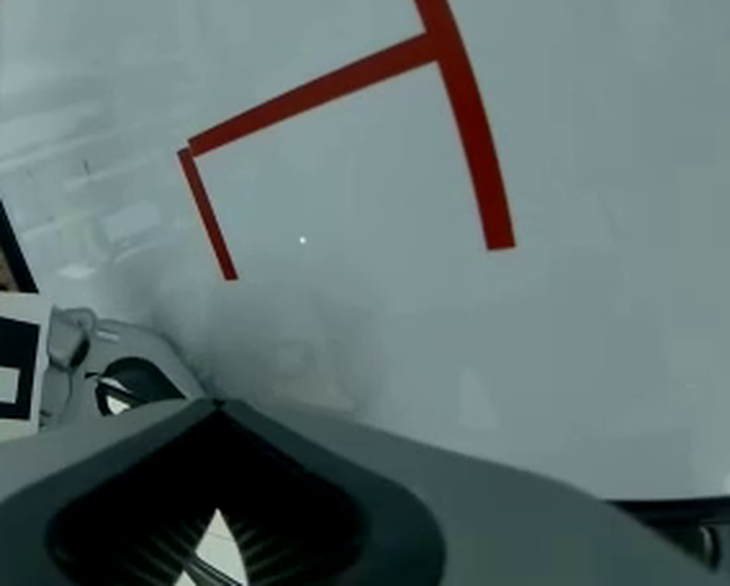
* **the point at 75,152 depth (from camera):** 21.7 centimetres
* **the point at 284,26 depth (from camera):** 13.1 centimetres
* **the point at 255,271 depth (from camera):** 20.5 centimetres
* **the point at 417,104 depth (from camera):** 13.4 centimetres
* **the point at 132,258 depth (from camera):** 24.8 centimetres
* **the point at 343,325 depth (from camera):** 20.0 centimetres
